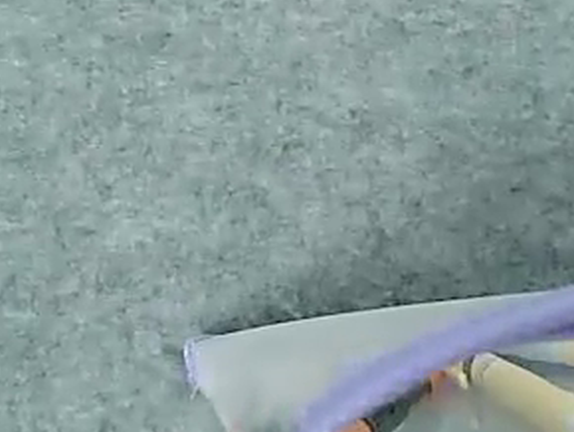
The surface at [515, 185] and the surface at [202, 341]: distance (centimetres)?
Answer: Roughly 13.4 centimetres in a straight line.
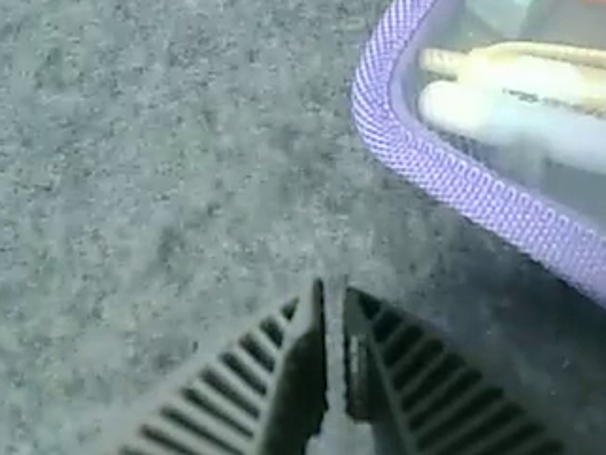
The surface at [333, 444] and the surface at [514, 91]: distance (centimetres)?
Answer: Roughly 8.3 centimetres in a straight line.
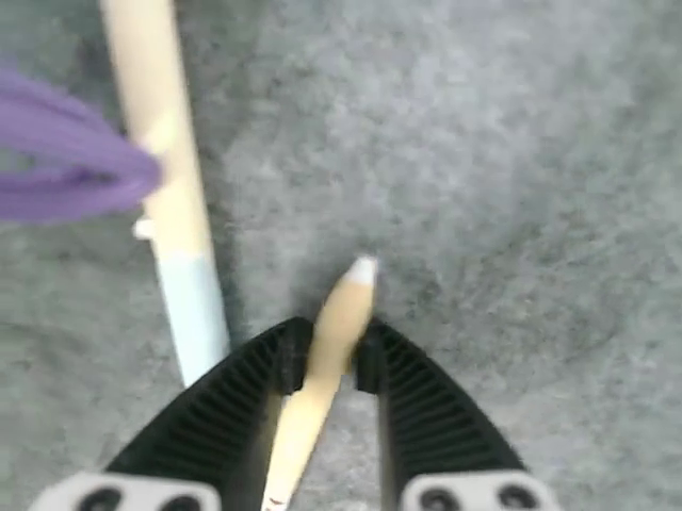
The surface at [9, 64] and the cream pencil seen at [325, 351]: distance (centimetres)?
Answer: Roughly 9.4 centimetres in a straight line.
